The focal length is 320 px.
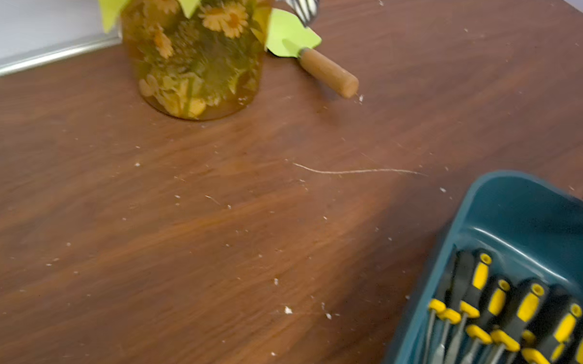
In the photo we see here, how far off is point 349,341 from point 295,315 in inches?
1.80

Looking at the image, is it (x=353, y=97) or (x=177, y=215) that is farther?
(x=353, y=97)

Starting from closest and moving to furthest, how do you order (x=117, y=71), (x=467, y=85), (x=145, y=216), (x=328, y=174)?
(x=145, y=216)
(x=328, y=174)
(x=117, y=71)
(x=467, y=85)

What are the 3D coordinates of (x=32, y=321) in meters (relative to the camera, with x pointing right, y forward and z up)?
(-0.197, 0.216, -0.098)

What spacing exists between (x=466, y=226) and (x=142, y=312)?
0.988 feet

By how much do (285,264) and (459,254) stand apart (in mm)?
155

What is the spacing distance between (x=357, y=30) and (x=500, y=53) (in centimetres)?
20.4

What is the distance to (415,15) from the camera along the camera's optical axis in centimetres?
52.8

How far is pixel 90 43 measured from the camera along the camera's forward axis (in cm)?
38.2

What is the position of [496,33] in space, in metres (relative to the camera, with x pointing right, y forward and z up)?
(0.295, 0.539, 0.202)

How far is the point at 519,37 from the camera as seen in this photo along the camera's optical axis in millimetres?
542

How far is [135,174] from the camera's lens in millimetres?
299

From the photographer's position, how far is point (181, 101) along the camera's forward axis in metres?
0.324

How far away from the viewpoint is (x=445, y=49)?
1.619 ft

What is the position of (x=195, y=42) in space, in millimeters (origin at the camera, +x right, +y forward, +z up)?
(-84, 279, 111)

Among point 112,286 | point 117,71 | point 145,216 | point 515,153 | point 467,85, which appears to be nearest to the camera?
point 112,286

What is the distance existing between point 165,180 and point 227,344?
15.3cm

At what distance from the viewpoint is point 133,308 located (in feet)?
0.773

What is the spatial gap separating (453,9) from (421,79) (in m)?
0.184

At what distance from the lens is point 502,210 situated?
1.051 ft

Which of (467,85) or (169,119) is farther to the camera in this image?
(467,85)

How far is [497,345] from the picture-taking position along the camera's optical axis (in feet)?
0.873
